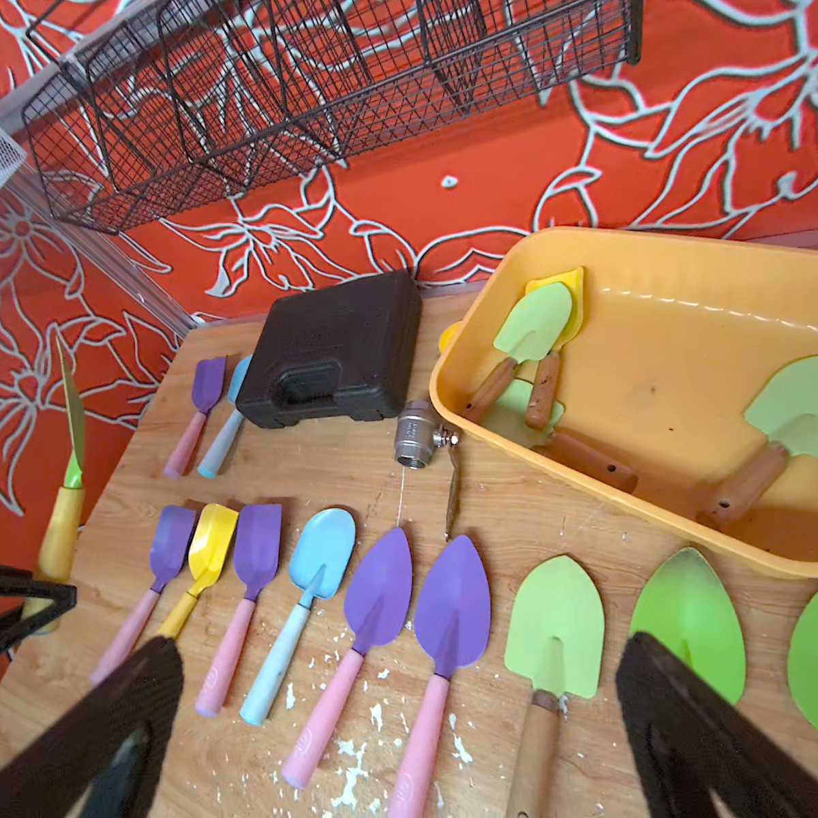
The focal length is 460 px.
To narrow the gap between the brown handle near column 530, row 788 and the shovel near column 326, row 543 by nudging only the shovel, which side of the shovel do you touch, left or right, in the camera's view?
left

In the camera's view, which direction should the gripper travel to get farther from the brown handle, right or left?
left

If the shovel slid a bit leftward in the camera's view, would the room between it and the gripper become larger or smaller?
larger

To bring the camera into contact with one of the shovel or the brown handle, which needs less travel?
the brown handle

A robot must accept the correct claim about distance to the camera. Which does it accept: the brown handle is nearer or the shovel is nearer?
the brown handle is nearer

